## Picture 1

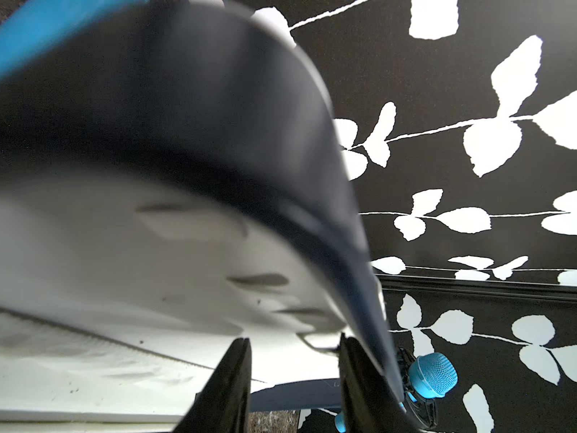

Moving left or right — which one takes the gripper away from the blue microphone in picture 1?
left
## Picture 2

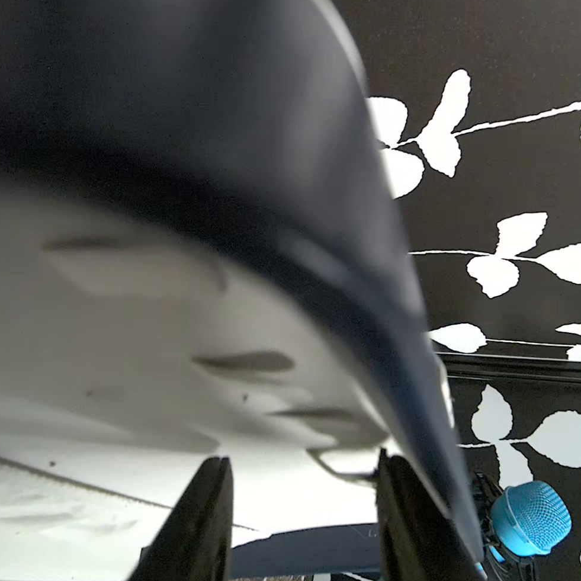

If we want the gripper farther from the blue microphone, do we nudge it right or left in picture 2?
left
